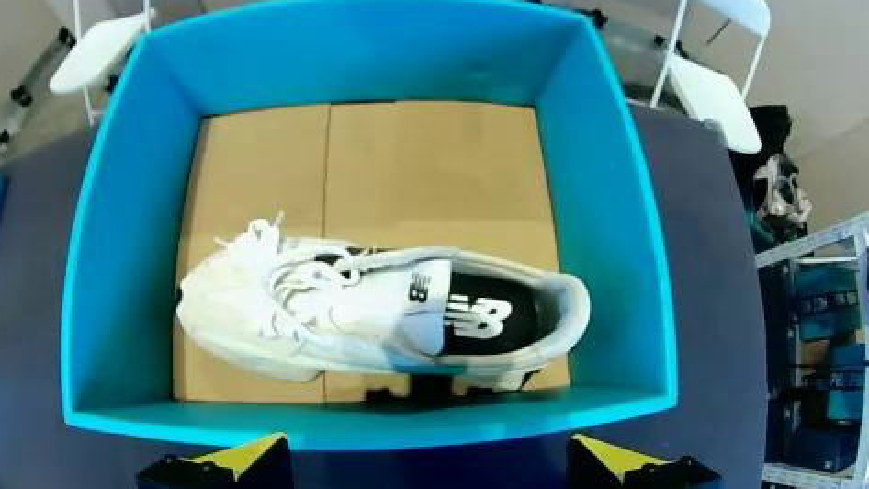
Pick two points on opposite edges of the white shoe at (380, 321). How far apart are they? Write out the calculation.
Real size ≈ 7.4 cm
Edge pixels: (372, 374), (393, 249)
Size in the image = √((393 − 372)² + (374 − 249)²) = 127 px
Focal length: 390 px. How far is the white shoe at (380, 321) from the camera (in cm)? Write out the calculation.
Depth = focal length × real size / size in the image = 390 × 7.4 / 127 = 22.7 cm
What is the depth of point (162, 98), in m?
0.244
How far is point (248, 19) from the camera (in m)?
0.214
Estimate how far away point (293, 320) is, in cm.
22.0
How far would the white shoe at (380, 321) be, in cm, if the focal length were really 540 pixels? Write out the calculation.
Depth = focal length × real size / size in the image = 540 × 7.4 / 127 = 31.5 cm
